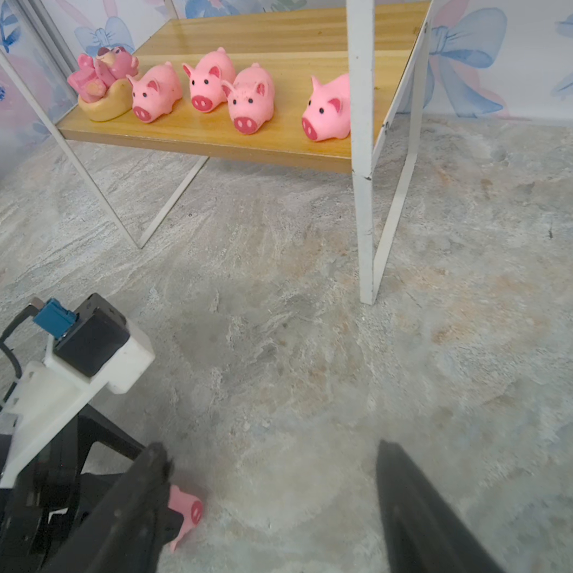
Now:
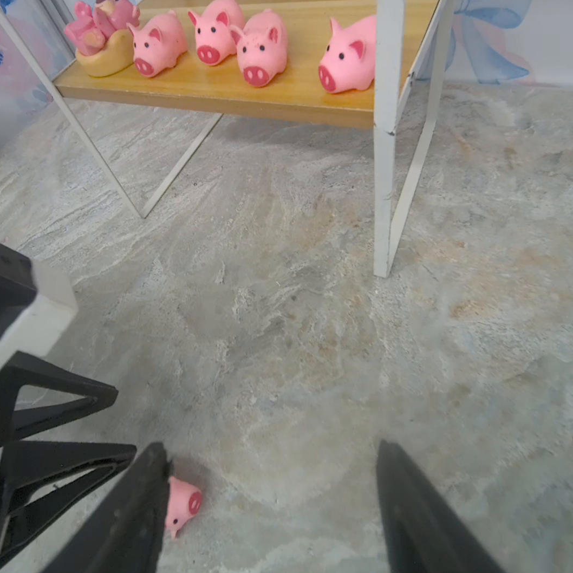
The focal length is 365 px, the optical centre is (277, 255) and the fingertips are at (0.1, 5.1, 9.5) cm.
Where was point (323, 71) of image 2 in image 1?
[305, 122]
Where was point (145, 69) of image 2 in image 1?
[144, 115]
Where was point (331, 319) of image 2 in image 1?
[321, 345]
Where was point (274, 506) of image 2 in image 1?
[267, 531]
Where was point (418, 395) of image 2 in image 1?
[403, 418]
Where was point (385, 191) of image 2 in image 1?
[366, 227]
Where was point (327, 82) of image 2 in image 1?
[309, 131]
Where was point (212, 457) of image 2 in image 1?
[207, 484]
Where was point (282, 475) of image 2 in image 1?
[275, 500]
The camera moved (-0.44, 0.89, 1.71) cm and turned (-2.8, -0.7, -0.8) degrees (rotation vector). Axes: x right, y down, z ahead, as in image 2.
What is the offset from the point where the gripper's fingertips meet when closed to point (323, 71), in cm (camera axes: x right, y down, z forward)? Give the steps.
Match in image 1: (305, 122)
Lens distortion: small
Without the rotation = (305, 122) rotated by (2.8, 0.7, 0.8) degrees = (312, 102)
Disparity in y = 102 - 71 = 31 px
Pixels from centre = 102 - 255 = -153 px
Depth = (focal length * move down - pixels from centre * move ahead) / disparity = (365 * 0.89 - (-153) * 1.71) / 31 = (324.85 - (-261.63)) / 31 = 586.48 / 31 = 18.9 cm
Right of the camera ≈ 2.4 cm
Down from the camera ≈ -8.9 cm
Offset = (right, down, depth) - fingertips = (2.4, -8.9, 18.9) - (0.1, 5.1, 9.5) = (2.3, -14.0, 9.4) cm
Between the fingers? no
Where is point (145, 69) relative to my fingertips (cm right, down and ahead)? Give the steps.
Match in image 1: (144, 115)
Lens distortion: small, but non-square pixels can throw off triangulation
Depth by eye ≈ 26.2 cm
Right of the camera ≈ -9.4 cm
Down from the camera ≈ -12.5 cm
Offset = (right, down, depth) - fingertips = (-9.4, -12.5, 26.2) - (0.1, 5.1, 9.5) = (-9.5, -17.6, 16.7) cm
Between the fingers? no
